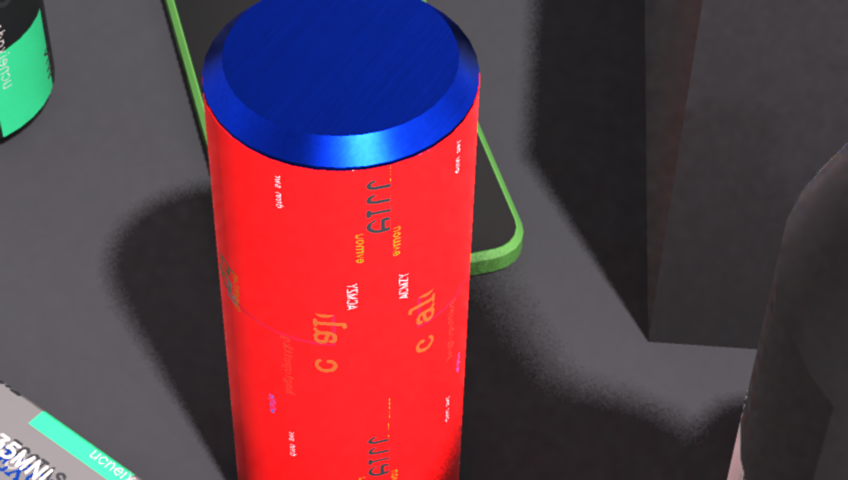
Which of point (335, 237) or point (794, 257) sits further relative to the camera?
point (335, 237)

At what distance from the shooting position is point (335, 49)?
35.5 centimetres

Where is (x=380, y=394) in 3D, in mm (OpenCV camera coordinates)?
(-9, 32, 388)

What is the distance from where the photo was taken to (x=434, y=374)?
394 millimetres

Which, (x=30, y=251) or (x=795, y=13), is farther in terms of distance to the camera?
(x=30, y=251)

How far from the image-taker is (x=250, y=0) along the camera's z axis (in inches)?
22.16

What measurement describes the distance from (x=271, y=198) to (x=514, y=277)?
159 mm

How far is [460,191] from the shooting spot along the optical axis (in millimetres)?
363

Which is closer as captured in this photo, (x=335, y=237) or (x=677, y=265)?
(x=335, y=237)

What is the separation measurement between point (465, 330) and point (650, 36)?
0.17 metres

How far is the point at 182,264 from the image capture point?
49.9cm

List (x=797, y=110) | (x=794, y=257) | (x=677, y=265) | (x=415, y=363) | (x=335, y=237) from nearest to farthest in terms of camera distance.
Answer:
(x=794, y=257) < (x=335, y=237) < (x=415, y=363) < (x=797, y=110) < (x=677, y=265)

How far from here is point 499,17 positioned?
22.53 inches

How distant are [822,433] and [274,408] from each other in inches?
7.10

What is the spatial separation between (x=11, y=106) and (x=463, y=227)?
193 millimetres

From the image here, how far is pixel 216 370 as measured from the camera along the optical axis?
1.555 feet

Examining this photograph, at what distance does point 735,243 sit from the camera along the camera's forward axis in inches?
17.89

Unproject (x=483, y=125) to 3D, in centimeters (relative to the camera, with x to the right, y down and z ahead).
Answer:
(1.7, -3.3, 53.9)

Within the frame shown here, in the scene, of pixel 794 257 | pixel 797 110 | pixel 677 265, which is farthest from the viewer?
pixel 677 265

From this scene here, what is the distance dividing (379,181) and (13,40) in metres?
0.20

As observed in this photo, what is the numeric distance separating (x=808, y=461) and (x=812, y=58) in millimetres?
185

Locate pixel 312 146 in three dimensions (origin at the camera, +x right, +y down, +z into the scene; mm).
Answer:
(-20, -17, 339)

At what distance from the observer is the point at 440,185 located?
0.35 meters
